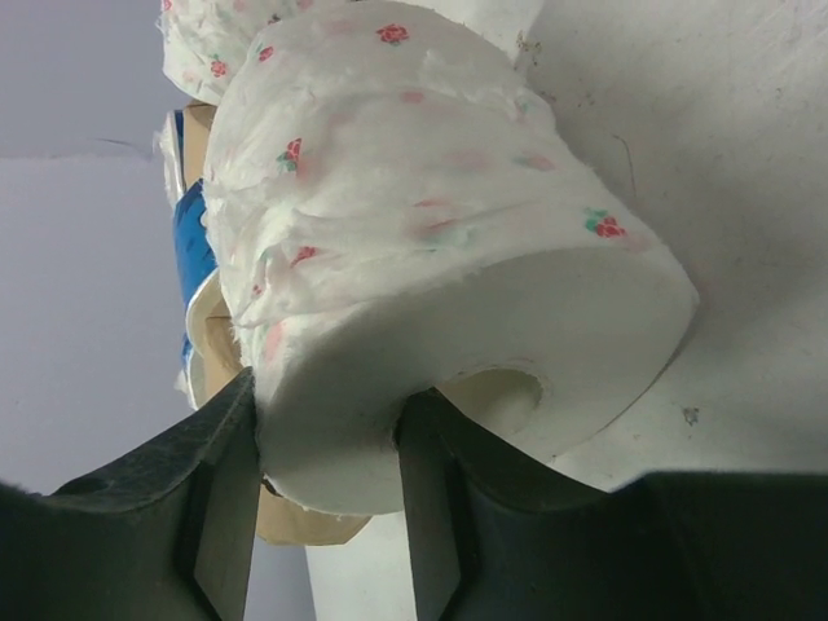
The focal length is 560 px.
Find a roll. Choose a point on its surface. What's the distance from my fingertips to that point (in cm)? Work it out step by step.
Where the fingertips would meet: pixel (333, 378), depth: about 14.9 cm
Roll: pixel (439, 259), depth: about 10.2 cm
Ahead = object depth - fingertip depth = 10.2 - 14.9 = -4.7 cm
Right of the fingertips: about 2.0 cm
Down from the fingertips: about -2.7 cm
Straight-line distance = sqrt(ahead^2 + right^2 + down^2) = sqrt((-4.7)^2 + 2.0^2 + (-2.7)^2) = 5.8 cm
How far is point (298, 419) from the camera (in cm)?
12.1
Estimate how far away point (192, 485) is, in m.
0.075
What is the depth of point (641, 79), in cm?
14.7
